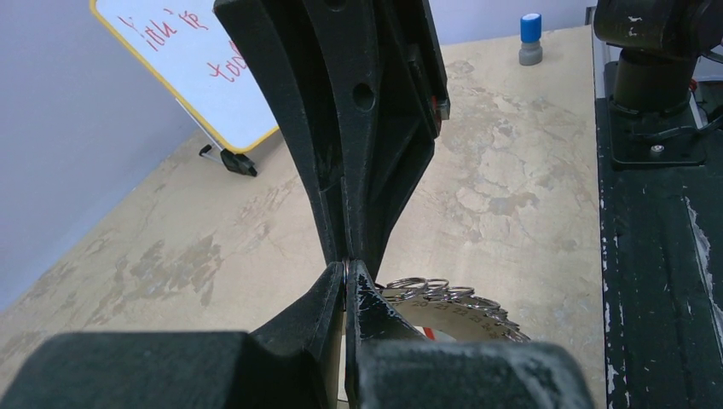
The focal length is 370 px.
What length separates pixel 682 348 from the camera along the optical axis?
0.232m

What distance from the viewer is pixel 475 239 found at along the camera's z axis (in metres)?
0.346

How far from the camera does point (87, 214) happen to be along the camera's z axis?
0.612 metres

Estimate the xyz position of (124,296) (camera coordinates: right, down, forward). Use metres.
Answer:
(-0.293, 0.107, 0.440)

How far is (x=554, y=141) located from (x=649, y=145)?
86mm

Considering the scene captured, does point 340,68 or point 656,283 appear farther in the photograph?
point 656,283

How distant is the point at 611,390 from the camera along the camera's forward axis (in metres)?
0.230

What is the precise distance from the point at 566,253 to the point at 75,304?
56.5cm

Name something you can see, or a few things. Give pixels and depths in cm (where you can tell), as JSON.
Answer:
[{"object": "keyring", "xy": [464, 312]}, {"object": "blue-capped grey cylinder", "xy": [530, 38], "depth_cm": 51.3}]

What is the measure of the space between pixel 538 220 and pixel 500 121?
0.564ft

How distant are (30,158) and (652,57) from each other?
0.799 m

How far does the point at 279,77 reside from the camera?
0.443ft

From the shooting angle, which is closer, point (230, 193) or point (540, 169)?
point (540, 169)

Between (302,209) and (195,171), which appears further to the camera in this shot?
(195,171)

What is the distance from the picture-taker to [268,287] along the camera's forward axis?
0.381m

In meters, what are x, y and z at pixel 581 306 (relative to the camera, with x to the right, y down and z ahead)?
(0.161, 0.074, 0.274)

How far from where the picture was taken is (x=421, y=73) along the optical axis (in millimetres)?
151

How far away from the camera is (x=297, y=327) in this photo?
0.080 m
